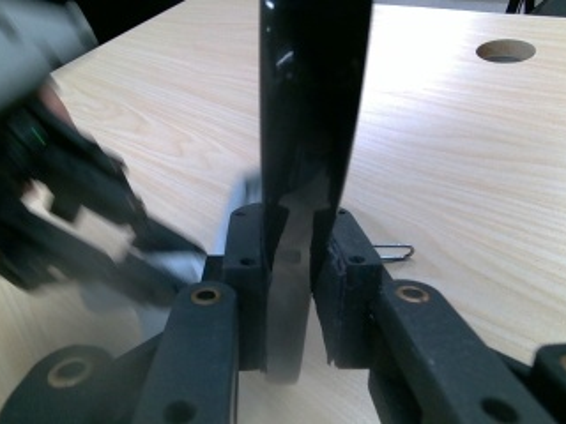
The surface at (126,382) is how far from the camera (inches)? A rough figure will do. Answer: Approximately 2 in.
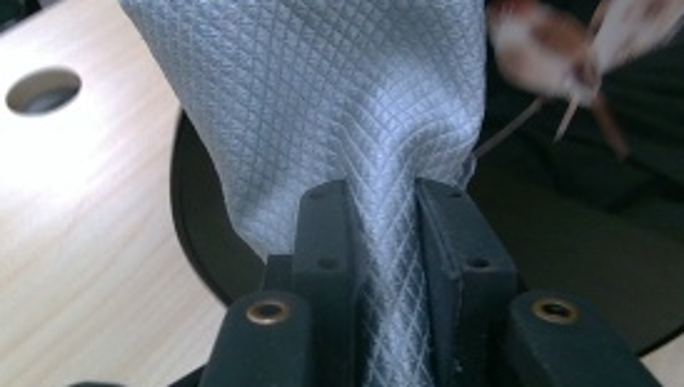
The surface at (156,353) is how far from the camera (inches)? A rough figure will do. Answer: Approximately 10 in.
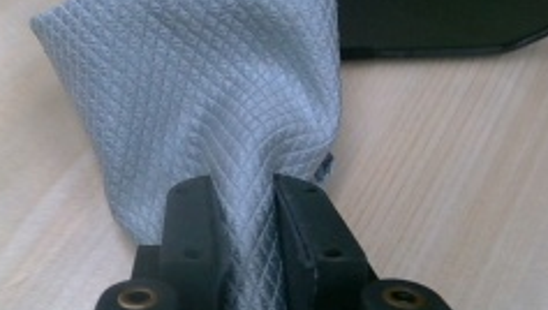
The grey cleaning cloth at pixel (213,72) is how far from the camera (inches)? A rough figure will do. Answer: Approximately 4 in.
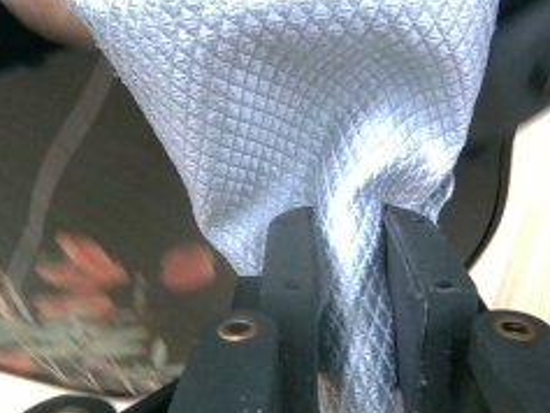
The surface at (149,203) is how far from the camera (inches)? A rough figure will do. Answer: Approximately 5 in.
